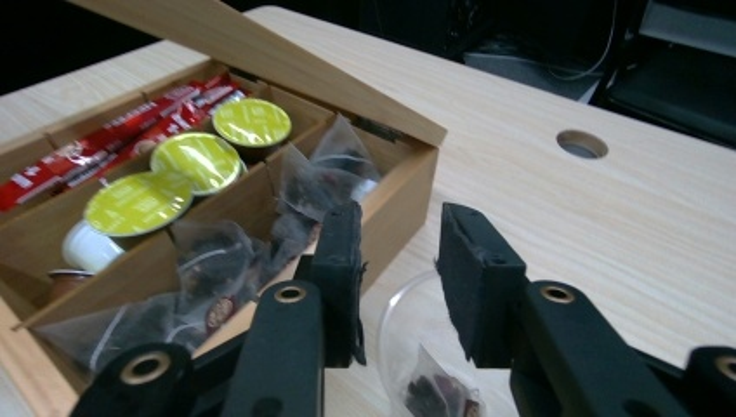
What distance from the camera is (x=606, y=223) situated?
30.7 cm

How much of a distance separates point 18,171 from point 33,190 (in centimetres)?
4.8

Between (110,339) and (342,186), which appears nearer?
(110,339)

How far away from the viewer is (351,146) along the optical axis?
0.249 metres

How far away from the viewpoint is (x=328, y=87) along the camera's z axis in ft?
0.459

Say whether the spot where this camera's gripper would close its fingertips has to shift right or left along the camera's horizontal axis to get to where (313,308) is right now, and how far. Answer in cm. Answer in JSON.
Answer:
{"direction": "left", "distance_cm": 1.8}

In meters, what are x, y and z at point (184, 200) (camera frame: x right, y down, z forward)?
(-0.098, -0.005, 0.203)

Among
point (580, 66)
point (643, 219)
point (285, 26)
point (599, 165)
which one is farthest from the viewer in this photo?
point (580, 66)

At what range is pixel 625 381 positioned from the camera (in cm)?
4.9

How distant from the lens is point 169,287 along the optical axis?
210 mm

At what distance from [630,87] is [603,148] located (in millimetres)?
680

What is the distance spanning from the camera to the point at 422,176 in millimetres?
246

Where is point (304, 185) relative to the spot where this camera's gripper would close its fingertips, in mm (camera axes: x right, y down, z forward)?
(-46, -23, 113)

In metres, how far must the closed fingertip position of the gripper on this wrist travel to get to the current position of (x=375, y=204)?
0.099

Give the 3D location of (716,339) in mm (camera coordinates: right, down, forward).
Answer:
(223, 83, 239)

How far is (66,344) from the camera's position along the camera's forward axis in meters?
0.167

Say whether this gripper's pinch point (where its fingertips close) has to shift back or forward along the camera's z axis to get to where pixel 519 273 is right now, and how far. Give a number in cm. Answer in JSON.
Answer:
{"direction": "back", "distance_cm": 3.8}

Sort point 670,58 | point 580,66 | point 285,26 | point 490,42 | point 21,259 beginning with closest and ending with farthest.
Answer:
point 21,259 < point 285,26 < point 670,58 < point 580,66 < point 490,42

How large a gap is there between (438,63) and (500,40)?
1894mm

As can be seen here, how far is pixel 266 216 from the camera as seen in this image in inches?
10.08

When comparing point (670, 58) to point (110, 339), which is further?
point (670, 58)

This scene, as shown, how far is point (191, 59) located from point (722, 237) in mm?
593

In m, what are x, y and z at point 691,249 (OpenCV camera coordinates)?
(0.253, 0.031, 0.290)

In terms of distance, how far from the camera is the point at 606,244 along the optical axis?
0.292m

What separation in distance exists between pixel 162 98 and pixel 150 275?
0.476 feet

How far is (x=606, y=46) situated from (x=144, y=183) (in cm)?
209.0
